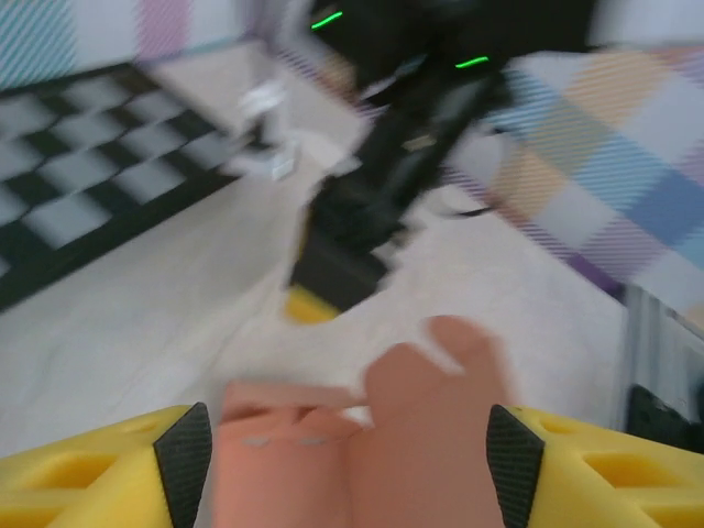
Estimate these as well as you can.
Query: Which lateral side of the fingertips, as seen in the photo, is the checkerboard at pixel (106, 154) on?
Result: Left
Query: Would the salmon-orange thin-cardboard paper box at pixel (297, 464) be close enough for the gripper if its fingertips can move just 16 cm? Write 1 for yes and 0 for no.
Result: 0
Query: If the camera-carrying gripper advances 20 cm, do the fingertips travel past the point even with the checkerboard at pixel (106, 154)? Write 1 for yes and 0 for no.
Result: 0
